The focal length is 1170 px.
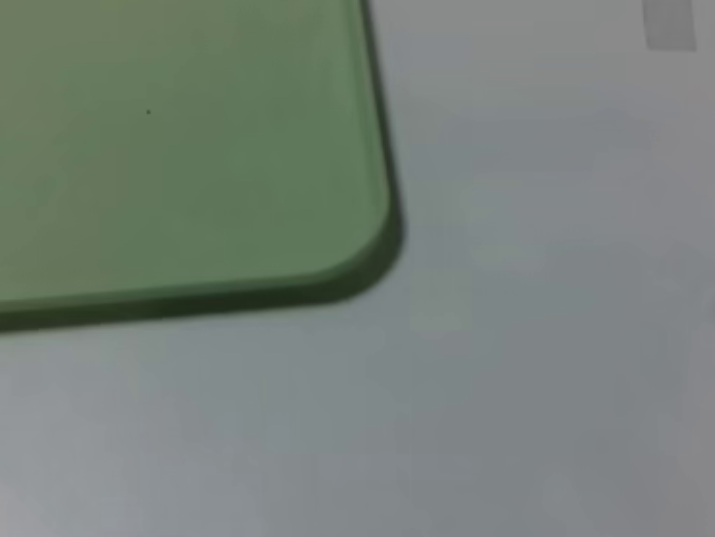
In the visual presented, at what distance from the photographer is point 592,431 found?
15.55 inches

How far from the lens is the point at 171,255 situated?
434mm

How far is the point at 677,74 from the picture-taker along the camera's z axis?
1.562ft

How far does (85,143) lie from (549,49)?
193 mm

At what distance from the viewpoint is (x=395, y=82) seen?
0.485 meters

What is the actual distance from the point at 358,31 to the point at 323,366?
157 millimetres

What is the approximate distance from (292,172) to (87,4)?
121mm

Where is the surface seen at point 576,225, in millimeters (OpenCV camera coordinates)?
(82, -16, 439)

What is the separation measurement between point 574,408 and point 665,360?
0.036 m

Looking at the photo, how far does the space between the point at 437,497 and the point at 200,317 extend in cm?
11.2

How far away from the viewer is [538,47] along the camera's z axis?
0.491 m

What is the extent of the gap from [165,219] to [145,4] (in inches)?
4.31

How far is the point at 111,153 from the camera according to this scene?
46.0 centimetres

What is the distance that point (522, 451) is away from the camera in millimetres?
393

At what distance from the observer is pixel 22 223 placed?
441 mm

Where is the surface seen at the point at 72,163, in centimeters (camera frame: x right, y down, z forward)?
(-11.0, -4.1, 45.7)

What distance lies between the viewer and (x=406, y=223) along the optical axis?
0.447 m

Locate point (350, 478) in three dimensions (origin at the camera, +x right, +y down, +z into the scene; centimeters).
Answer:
(-0.2, 7.0, 39.0)
